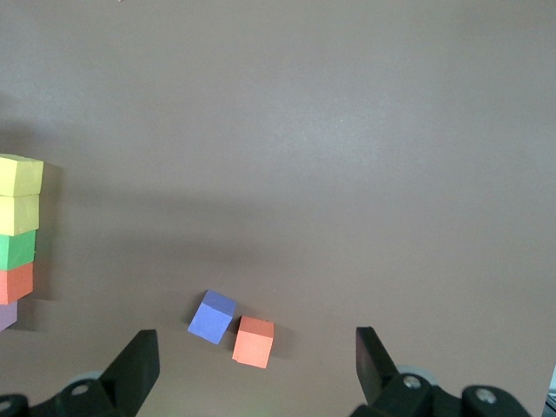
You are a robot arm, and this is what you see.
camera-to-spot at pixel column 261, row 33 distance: 22 inches.
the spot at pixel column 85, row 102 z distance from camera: 22 inches.
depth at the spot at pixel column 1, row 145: 23 inches.
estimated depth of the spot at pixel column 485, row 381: 26 inches.
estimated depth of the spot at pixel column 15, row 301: 24 inches.
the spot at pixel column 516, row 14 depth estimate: 22 inches.
